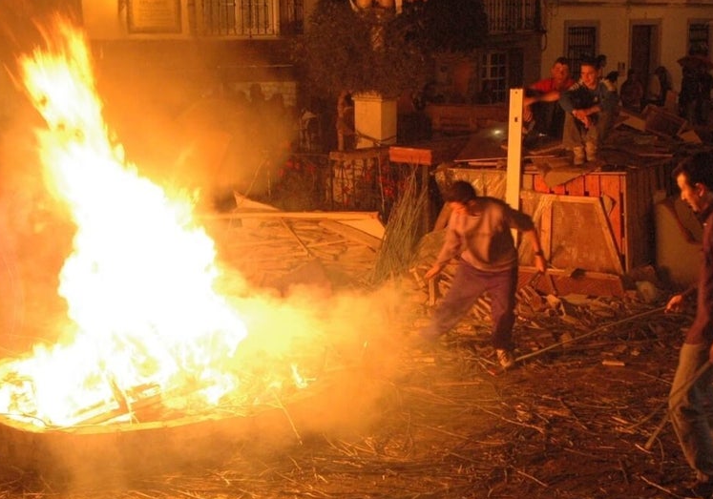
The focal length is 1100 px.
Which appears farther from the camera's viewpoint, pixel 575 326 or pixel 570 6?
pixel 570 6

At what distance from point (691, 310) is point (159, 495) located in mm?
6499

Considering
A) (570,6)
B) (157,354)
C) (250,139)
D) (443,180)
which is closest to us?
(157,354)

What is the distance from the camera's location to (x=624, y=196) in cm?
1213

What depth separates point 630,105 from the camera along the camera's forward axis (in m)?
20.5

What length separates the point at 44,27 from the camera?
22.4 meters

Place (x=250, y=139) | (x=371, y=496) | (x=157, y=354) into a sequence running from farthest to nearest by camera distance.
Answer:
(x=250, y=139) → (x=157, y=354) → (x=371, y=496)

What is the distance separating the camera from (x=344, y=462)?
7671 millimetres

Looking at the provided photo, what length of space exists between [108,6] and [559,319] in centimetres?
1280

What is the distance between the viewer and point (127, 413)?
26.6 ft

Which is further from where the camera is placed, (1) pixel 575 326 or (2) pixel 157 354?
(1) pixel 575 326

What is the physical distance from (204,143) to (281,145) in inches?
54.0

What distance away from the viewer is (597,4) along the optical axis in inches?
1209

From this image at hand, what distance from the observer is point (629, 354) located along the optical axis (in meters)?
10.1

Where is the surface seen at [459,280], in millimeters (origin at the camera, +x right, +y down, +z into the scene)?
(931, 284, 9882)

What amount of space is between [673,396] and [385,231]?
7374 millimetres

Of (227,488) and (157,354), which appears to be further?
(157,354)

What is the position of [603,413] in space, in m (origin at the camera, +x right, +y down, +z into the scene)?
(1.95, 1.30, 8.53)

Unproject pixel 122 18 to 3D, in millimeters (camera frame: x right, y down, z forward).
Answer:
(-4397, -4348, 21337)

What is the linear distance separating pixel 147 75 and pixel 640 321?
13.1m

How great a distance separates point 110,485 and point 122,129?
546 inches

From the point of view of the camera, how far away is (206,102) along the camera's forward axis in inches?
834

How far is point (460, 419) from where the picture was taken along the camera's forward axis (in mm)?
8555
